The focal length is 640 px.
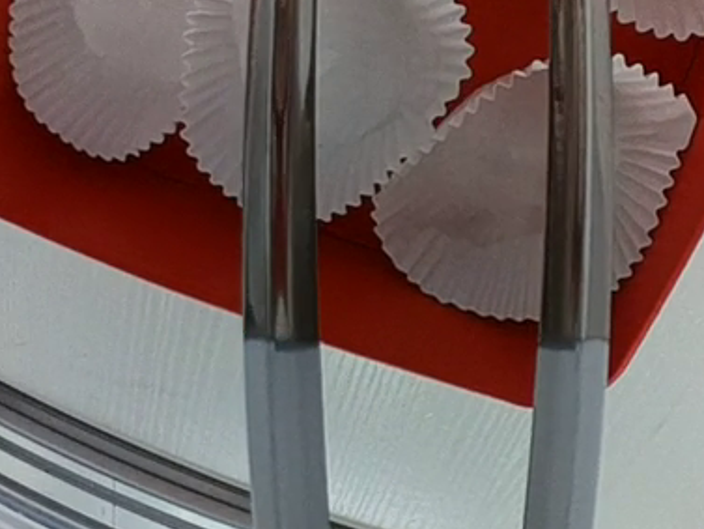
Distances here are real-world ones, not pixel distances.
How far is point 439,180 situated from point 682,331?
0.327 feet

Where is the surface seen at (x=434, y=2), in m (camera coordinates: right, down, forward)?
(0.019, -0.063, 0.146)

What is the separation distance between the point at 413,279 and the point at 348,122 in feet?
0.156

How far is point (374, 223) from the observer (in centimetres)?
18.9

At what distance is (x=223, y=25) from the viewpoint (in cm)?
15.3

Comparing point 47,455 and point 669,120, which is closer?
point 669,120

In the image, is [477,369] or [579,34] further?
[477,369]

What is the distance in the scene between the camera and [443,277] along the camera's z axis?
0.596ft

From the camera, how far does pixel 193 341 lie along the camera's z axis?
233mm

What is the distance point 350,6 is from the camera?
15.8 centimetres

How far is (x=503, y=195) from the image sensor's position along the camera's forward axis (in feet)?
0.576

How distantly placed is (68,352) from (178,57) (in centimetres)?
14.1

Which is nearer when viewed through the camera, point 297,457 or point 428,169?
point 297,457

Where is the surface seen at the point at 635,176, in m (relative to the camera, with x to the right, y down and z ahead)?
(0.071, -0.022, 0.149)

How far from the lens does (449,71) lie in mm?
151

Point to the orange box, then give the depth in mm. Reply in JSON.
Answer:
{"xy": [103, 199], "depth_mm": 173}

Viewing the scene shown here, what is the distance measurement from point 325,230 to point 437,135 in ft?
0.171

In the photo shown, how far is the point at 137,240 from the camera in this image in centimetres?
16.2
